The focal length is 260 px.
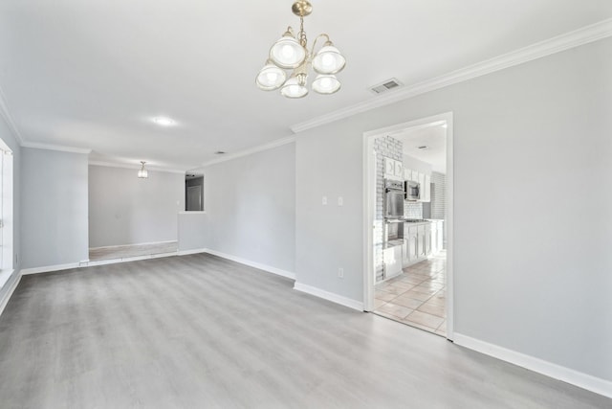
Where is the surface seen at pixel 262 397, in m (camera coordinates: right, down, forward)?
(-0.31, 1.36, 1.81)

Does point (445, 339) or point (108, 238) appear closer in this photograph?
point (445, 339)

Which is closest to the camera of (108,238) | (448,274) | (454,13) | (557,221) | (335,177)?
(454,13)

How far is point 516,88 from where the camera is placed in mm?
2215

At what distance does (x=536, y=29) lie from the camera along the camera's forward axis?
1885 millimetres

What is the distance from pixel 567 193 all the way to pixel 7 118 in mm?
6536

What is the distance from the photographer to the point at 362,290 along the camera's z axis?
332cm

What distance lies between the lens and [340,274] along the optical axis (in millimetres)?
3576

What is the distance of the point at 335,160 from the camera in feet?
12.0

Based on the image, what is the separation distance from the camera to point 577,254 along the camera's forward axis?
1950mm

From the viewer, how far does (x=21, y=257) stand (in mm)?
4898

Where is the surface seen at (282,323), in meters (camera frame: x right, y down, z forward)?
(-0.27, 1.38, 2.99)

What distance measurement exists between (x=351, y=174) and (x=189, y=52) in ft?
7.32

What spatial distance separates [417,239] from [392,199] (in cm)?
154

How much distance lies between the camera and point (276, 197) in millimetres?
5148

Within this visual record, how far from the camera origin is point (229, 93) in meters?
2.93

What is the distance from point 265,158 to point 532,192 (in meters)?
4.37

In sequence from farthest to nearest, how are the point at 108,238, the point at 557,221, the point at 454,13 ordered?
the point at 108,238 → the point at 557,221 → the point at 454,13

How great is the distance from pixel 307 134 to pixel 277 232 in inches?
81.4

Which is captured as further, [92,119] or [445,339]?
[92,119]

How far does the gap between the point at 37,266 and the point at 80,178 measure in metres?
1.92

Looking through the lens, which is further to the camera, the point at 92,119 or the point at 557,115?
the point at 92,119

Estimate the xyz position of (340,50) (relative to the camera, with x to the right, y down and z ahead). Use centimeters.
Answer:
(29, -128, 213)
